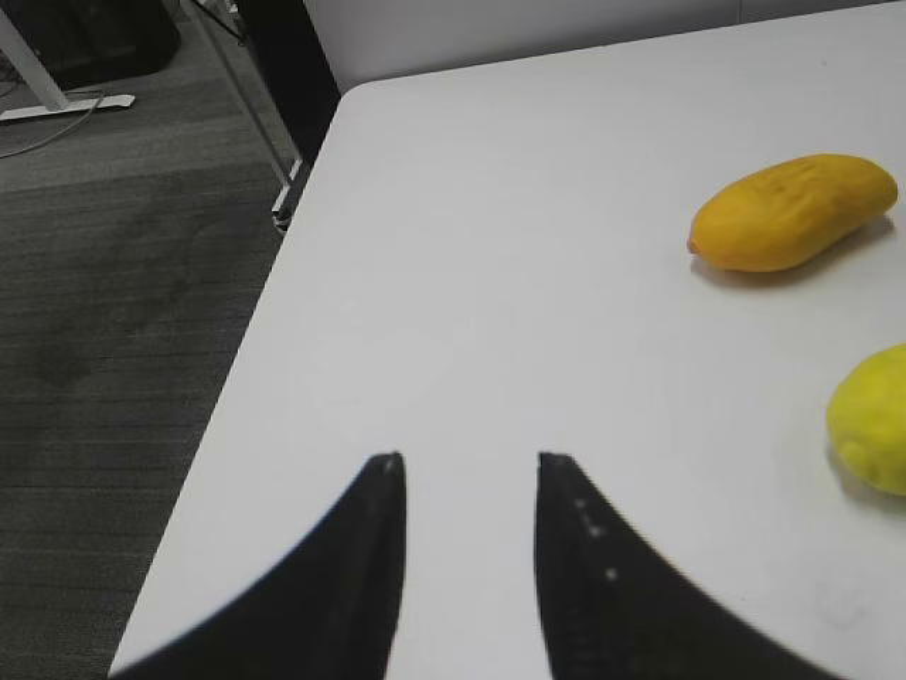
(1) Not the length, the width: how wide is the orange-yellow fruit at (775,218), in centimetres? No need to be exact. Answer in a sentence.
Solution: The orange-yellow fruit at (775,218) is approximately 5 cm in width.
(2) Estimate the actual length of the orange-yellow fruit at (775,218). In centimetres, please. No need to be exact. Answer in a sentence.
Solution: The longest visible dimension of the orange-yellow fruit at (775,218) is 11 cm.
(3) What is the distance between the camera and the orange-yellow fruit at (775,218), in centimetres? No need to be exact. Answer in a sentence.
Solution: From where the picture was taken, the orange-yellow fruit at (775,218) is about 37 cm away.
